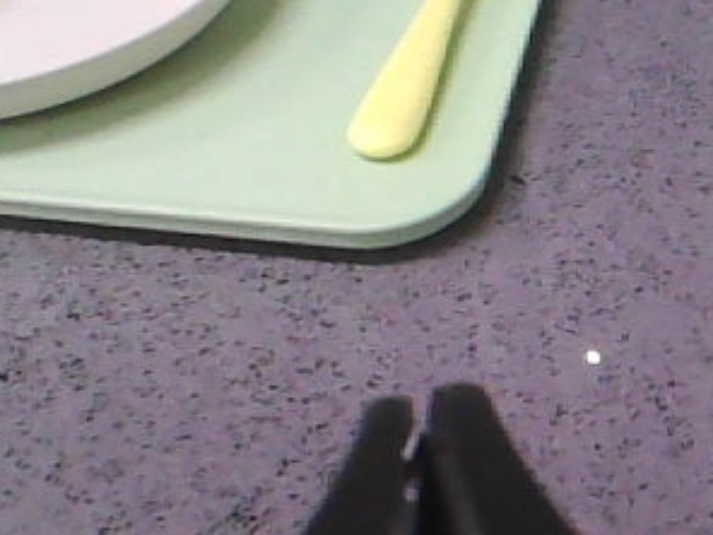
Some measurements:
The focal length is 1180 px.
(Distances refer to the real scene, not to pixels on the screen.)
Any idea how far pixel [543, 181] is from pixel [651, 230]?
1.5 inches
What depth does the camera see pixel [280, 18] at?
17.1 inches
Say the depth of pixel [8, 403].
12.1 inches
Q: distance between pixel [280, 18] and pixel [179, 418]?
7.4 inches
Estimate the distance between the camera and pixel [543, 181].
13.7 inches
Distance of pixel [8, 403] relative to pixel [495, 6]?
8.7 inches
